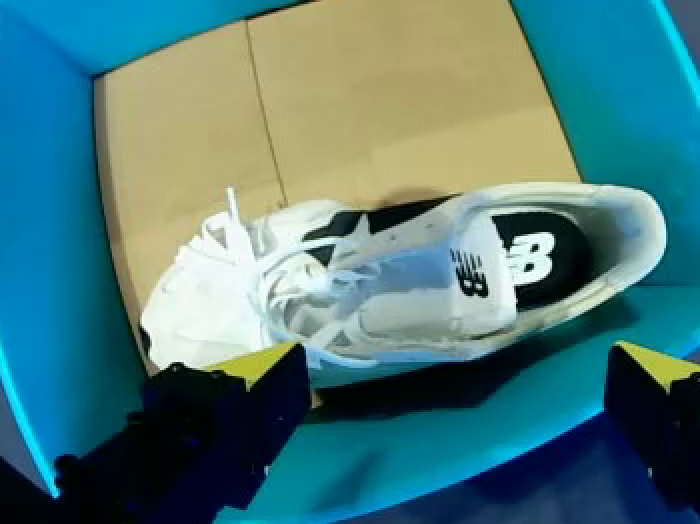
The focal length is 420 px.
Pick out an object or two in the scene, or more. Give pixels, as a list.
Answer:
- blue box (15, 207)

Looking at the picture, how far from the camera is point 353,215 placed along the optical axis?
229 mm

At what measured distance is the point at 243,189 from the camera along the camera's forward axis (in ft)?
0.93

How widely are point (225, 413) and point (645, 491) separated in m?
0.39

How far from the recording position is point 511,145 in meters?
0.28

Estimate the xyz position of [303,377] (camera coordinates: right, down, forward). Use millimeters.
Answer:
(-14, 31, 112)

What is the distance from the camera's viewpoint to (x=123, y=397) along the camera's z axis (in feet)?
0.80

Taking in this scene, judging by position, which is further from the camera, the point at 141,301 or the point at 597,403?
the point at 141,301

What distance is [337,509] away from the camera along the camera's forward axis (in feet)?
0.47

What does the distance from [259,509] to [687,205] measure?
262 mm

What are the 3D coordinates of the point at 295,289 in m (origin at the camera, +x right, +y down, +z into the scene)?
(-0.026, 0.013, 0.199)

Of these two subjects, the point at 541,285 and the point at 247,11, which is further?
the point at 247,11

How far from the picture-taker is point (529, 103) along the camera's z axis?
0.910ft

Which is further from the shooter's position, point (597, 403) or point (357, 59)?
point (357, 59)

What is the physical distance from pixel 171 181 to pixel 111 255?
0.245 ft

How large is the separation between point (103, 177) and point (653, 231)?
0.36 metres

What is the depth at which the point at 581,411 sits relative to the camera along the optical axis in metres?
0.14

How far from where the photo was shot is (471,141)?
279mm
